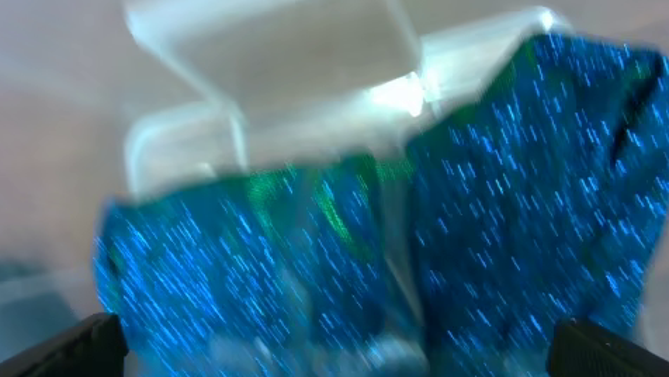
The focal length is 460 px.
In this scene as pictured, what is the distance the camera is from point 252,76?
22.9 cm

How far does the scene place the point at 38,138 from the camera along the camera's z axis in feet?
0.984

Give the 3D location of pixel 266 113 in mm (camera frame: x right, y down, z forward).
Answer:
(-37, -41, 246)

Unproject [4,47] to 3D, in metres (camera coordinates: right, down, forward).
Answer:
(-0.232, -0.100, 0.316)

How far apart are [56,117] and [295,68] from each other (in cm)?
17.8

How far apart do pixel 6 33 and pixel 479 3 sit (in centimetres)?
32.0

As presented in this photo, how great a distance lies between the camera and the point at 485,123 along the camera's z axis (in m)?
0.165

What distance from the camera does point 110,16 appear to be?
0.962 feet

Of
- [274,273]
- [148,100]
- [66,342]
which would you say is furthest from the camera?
[148,100]

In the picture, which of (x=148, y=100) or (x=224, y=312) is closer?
(x=224, y=312)

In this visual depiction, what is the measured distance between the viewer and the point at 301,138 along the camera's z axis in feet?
0.801

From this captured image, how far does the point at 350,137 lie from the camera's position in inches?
9.35

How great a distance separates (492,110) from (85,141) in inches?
9.85

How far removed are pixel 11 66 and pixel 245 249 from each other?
0.248 metres

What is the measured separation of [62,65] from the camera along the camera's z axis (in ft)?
0.985

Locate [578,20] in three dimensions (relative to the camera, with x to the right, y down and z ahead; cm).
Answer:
(11.8, -8.1, 21.5)

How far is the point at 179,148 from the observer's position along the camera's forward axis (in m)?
0.260

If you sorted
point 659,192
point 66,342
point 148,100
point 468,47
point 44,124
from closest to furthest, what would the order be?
1. point 66,342
2. point 659,192
3. point 468,47
4. point 148,100
5. point 44,124

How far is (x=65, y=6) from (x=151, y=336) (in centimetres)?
23.9

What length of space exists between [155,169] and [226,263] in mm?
99

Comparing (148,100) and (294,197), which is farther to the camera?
(148,100)

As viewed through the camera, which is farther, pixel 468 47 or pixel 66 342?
pixel 468 47

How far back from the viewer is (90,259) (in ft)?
0.917
